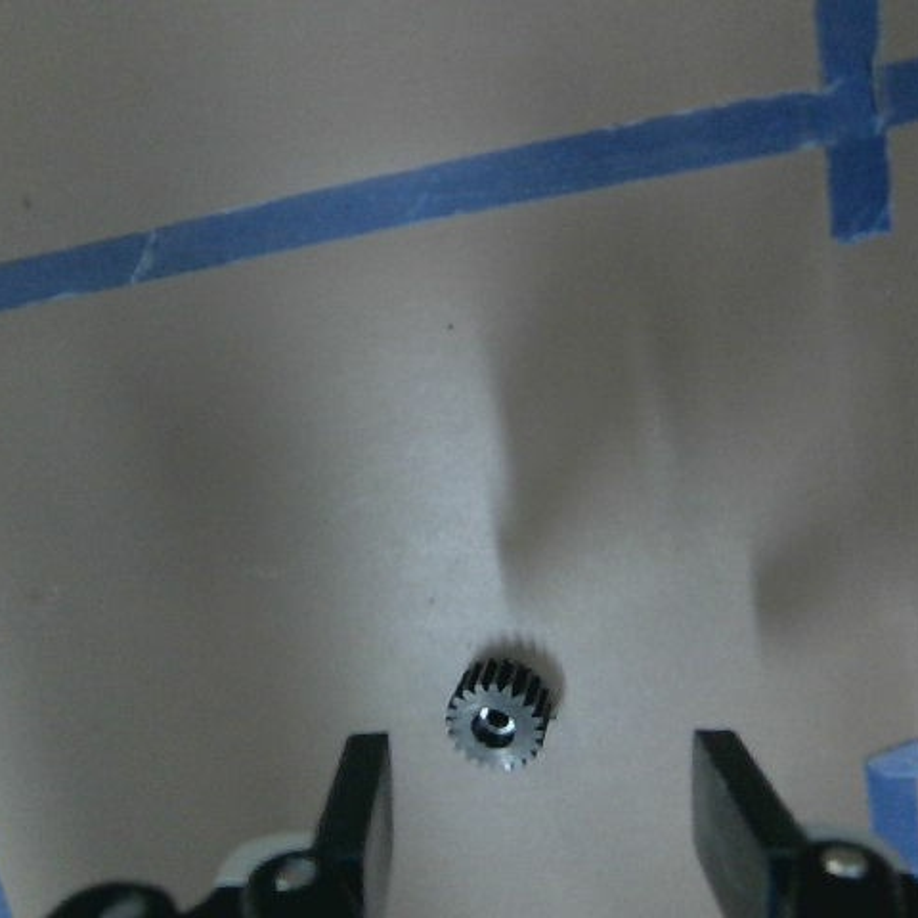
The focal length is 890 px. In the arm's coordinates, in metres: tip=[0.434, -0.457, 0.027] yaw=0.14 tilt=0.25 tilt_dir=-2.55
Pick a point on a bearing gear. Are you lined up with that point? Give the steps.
Bearing gear: pixel (503, 723)
Where the gripper would land: (565, 688)
Gap right in the picture ≈ -0.012 m
Gap up in the picture ≈ -0.007 m
Picture right, in the arm's axes = (cos(yaw), sin(yaw)) = (cos(0.14), sin(0.14)) = (0.990, 0.140)
Picture up, in the arm's axes = (-sin(yaw), cos(yaw)) = (-0.140, 0.990)
Move = gap right × picture right + gap up × picture up = -0.012 × (0.990, 0.140) + (-0.007) × (-0.140, 0.990) = (-0.011, -0.009) m
New position = tip + move = (0.434, -0.457) + (-0.011, -0.009) = (0.423, -0.466) m
Distance to move = √((-0.011)² + (-0.009)²) = 0.014 m
Lined up (within 0.02 m)? 0.014 < 0.02, so yes
